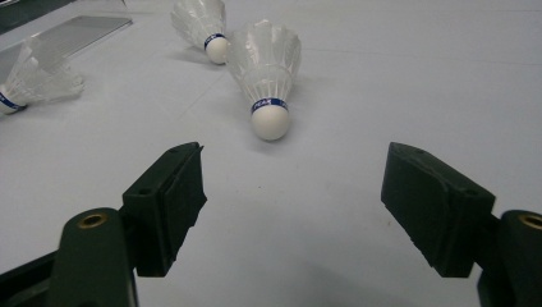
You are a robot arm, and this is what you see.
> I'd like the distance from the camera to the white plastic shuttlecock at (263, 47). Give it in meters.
about 0.193 meters
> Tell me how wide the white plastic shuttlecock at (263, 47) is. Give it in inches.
about 1.8 inches
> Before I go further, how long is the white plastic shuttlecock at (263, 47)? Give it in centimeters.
about 7.2 centimeters
